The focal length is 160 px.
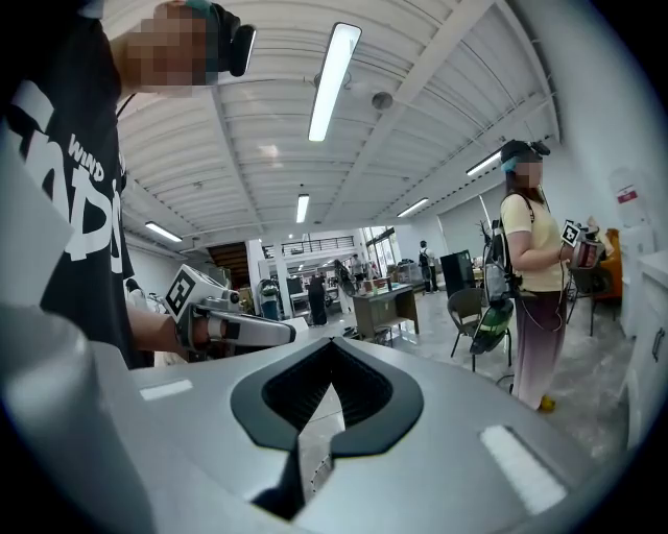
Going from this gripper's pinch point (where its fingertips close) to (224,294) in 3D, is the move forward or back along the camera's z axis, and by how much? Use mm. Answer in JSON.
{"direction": "forward", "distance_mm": 100}

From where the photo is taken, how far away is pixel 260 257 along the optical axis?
415.0cm

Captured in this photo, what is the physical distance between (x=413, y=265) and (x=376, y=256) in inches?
44.90

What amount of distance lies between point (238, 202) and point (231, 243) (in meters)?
1.600

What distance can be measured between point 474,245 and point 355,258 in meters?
3.472

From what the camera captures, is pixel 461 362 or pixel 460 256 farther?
pixel 460 256

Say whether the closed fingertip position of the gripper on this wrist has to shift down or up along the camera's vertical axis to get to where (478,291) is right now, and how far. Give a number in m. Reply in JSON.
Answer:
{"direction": "down", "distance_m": 0.243}

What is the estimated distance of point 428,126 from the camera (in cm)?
168.9

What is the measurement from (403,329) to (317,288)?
185.4 centimetres

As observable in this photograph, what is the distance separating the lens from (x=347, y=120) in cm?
159.4

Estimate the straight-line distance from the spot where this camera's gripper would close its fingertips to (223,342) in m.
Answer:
0.151

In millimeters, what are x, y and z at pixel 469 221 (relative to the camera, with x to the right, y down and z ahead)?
(3877, -1125, 3601)

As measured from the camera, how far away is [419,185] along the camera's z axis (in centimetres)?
326.2

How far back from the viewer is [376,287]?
6.640 ft

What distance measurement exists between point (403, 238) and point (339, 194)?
235.5cm

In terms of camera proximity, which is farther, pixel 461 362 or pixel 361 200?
pixel 361 200

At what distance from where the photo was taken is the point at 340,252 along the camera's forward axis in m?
4.327

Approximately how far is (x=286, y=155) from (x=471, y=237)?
16.253 ft

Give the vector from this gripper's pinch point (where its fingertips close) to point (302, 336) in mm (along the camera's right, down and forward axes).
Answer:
(-421, 965, 1856)

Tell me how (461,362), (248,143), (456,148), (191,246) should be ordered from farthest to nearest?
(191,246) > (456,148) > (248,143) > (461,362)

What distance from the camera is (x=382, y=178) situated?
2942mm

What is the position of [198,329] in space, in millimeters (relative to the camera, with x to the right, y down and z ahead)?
(-171, 87, 152)

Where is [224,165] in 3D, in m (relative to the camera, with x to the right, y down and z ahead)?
(-1.608, -1.411, 1.821)

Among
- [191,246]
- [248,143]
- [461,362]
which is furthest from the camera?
[191,246]

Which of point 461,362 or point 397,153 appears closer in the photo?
point 461,362

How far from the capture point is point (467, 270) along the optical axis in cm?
217.7

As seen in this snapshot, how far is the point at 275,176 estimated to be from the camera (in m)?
2.379
